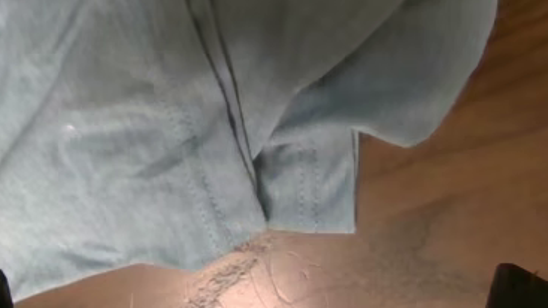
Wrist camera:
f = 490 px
i need the depth for the surface at (x=466, y=219)
Measure in mm. A rough figure will do. Format: JSON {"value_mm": 190}
Tell me which of the surface at (x=127, y=148) and the surface at (x=527, y=301) sits nearer to the lens. Format: JSON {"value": "surface at (x=527, y=301)"}
In this picture, how far from the camera is the surface at (x=474, y=120) in mm? A rough figure will do. Format: JSON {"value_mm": 183}
How much distance separates the camera from the surface at (x=97, y=160) in mm? A rough figure will do. Format: JSON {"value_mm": 193}
